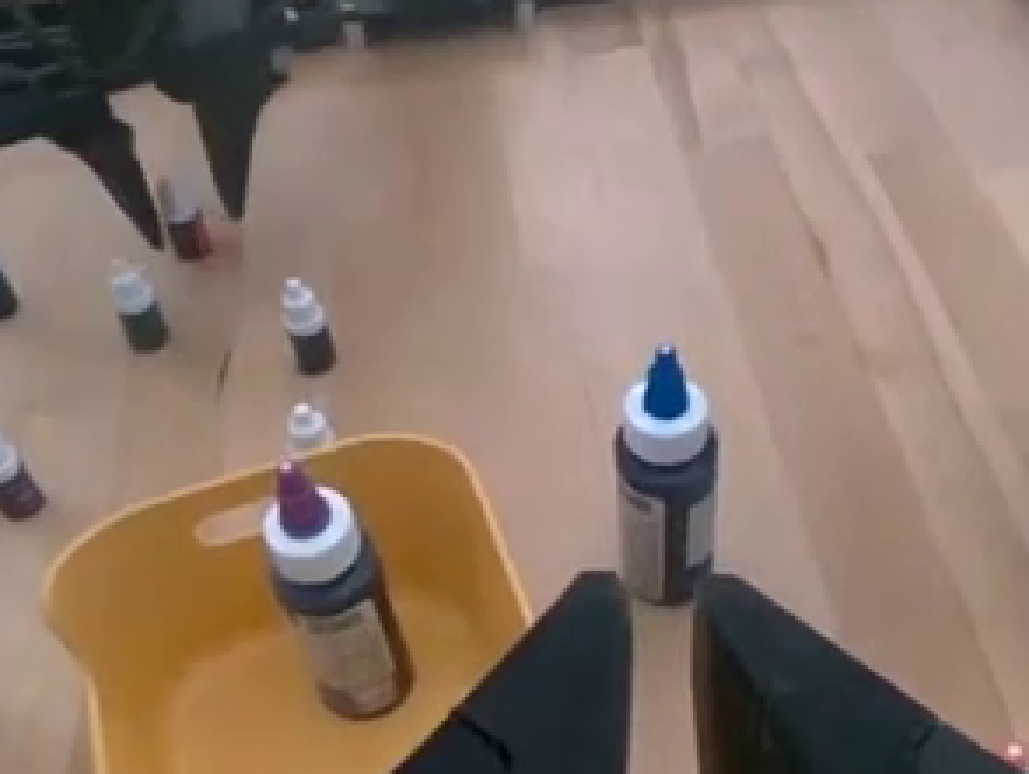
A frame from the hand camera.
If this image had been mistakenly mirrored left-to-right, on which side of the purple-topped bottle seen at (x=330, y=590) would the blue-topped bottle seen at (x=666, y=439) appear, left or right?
left
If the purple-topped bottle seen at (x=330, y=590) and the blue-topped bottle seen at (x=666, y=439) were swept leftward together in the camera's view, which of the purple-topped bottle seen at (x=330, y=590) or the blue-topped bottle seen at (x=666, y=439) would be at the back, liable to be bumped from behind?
the blue-topped bottle
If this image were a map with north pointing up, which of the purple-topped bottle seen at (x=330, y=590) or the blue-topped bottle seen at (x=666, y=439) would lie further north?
the blue-topped bottle
